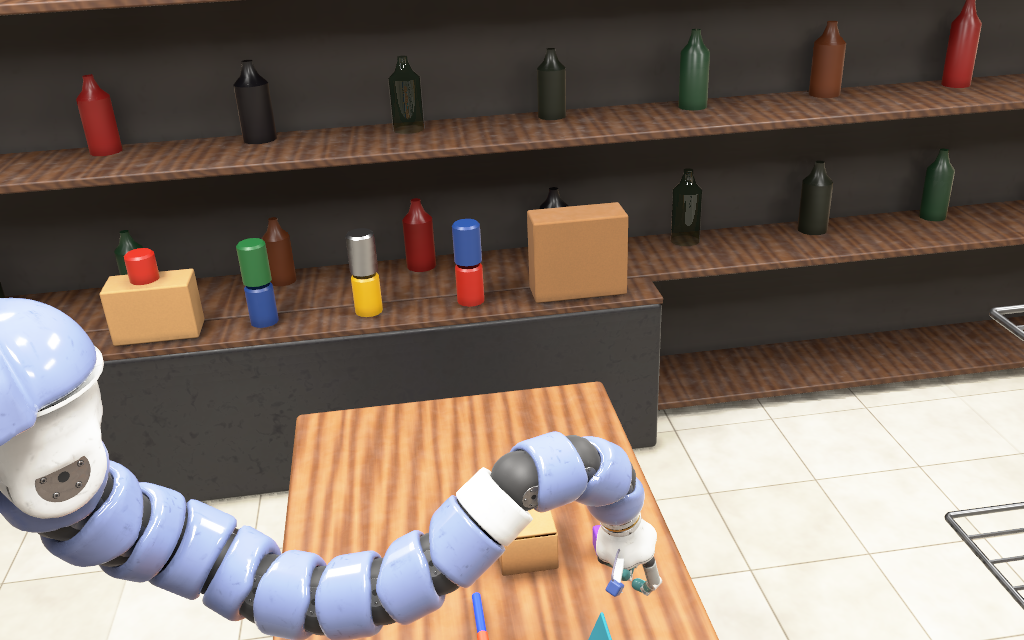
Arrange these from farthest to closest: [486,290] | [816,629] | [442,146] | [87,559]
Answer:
[486,290] > [442,146] > [816,629] > [87,559]

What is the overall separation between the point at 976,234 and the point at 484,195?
1.931m

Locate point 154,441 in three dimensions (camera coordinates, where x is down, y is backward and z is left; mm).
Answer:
(423, -3236, 1245)

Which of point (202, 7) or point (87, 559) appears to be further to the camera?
point (202, 7)

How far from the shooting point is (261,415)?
10.669 feet

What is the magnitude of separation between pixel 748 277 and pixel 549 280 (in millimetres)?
1116

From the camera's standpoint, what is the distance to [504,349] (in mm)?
3275

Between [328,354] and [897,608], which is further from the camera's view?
[328,354]

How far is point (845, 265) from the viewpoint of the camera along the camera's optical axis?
156.16 inches

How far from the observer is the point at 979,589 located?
112.11 inches

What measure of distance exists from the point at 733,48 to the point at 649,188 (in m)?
0.605

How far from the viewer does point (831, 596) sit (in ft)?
9.340

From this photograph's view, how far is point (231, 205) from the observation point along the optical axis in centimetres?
346.1

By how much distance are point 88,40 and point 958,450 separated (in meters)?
3.433

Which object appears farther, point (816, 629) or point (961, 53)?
point (961, 53)

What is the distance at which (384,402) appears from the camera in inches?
129.95

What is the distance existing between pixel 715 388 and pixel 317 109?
6.225ft

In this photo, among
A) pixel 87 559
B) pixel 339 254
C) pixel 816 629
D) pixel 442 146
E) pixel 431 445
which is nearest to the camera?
pixel 87 559

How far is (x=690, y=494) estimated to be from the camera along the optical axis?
3.313 metres

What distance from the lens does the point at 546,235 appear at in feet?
10.321

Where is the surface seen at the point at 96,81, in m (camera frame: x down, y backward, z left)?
(-0.821, -3.198, 1.430)

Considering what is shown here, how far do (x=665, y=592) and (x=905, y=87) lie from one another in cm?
253.1

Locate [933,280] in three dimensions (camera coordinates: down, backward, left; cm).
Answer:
(-17.3, -406.6, -184.4)
